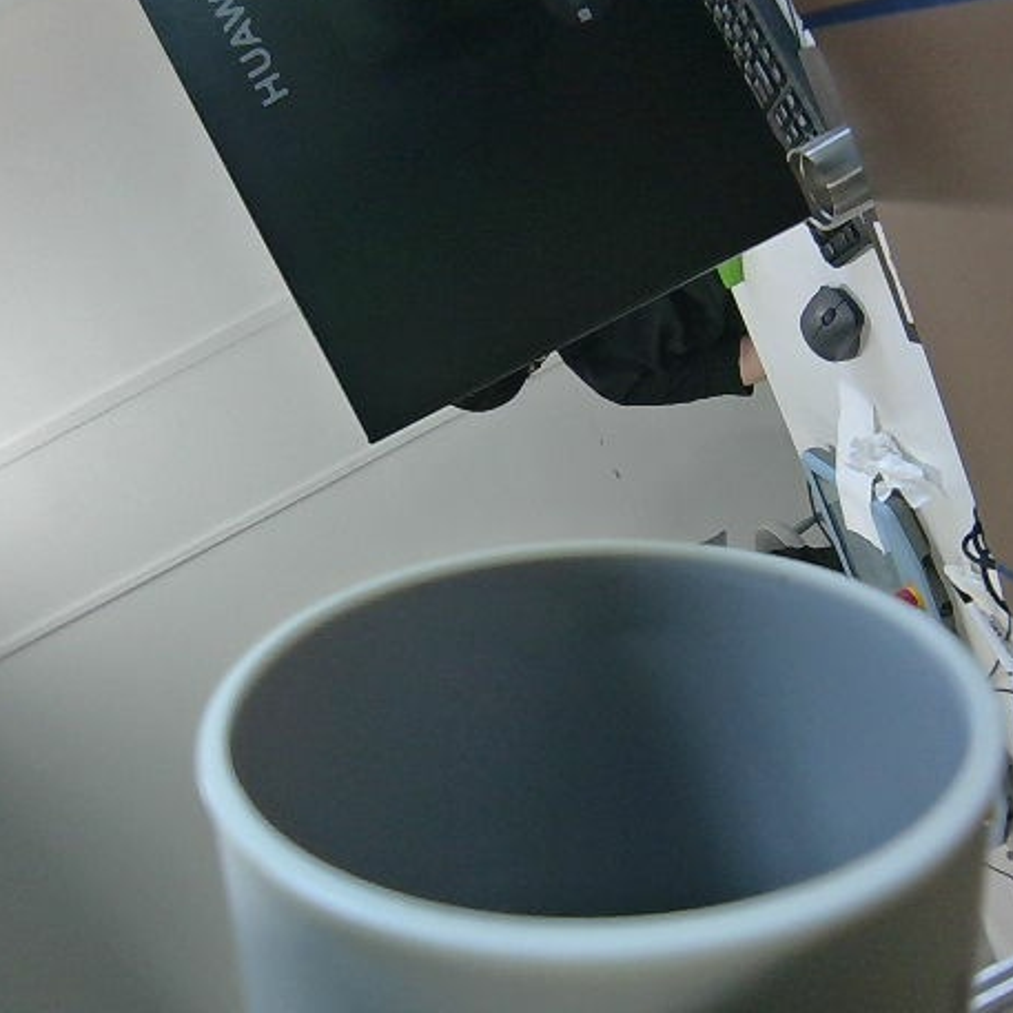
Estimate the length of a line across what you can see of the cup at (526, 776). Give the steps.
Physical size ~ 8.6 cm
Edges: (198, 776), (1000, 776)
Apparent size = 1000 - 198 = 802 px
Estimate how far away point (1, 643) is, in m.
2.637
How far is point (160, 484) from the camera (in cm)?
259.0
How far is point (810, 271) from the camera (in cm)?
107.2
